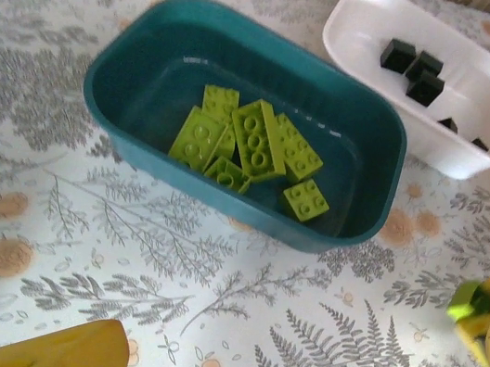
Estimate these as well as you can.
From the camera's view, relative to the green brick located at (303, 201), the teal tray located at (189, 44) is on the left.
To align with the gripper, the lime-green lego located at (253, 119) must be shifted in the image frame to the right.
Vertical direction in the photo, the lime-green lego located at (253, 119) to the green brick located at (303, 201): down.
Gripper direction (vertical, image) to get closer to the teal tray located at (189, 44): up.
